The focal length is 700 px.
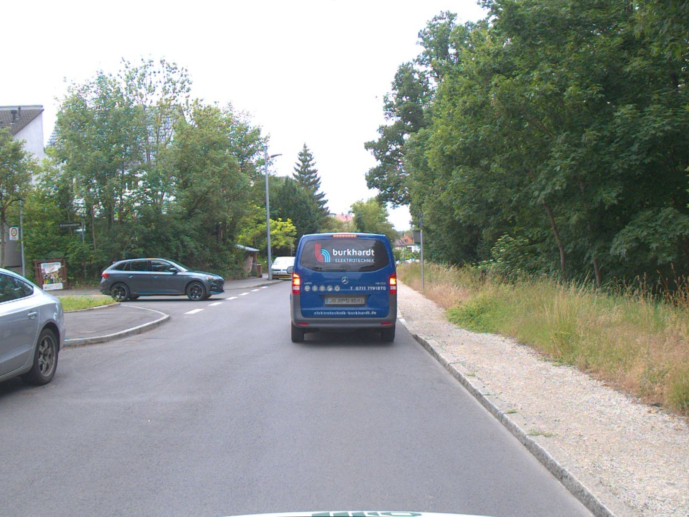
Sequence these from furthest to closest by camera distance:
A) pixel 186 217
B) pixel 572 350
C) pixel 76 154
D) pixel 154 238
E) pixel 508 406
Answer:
pixel 186 217, pixel 154 238, pixel 76 154, pixel 572 350, pixel 508 406

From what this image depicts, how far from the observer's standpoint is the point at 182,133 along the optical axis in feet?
129

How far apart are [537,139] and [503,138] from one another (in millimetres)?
1000

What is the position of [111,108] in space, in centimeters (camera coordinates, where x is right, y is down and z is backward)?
(-1083, -663, -3203)

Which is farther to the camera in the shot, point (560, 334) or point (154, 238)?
point (154, 238)

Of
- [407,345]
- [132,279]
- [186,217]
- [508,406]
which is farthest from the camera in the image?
[186,217]

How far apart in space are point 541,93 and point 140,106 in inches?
953

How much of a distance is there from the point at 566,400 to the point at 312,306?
5.47m

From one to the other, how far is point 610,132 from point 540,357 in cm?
964

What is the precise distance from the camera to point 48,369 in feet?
26.7

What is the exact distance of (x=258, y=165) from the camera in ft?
139

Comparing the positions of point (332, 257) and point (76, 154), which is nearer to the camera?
point (332, 257)

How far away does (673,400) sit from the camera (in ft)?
21.1

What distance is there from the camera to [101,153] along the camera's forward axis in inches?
1188

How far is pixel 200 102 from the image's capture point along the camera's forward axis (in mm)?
37911

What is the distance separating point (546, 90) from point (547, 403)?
11925mm

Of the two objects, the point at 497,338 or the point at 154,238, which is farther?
the point at 154,238

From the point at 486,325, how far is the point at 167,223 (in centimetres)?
2420

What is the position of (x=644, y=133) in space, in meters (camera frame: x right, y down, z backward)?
(7.04, -2.80, -16.43)

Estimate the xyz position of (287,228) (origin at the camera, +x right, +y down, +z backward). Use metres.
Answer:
(-5.07, -2.54, -61.76)

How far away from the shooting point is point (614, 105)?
59.8 feet

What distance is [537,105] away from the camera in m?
19.0

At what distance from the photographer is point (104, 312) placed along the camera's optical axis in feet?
61.8
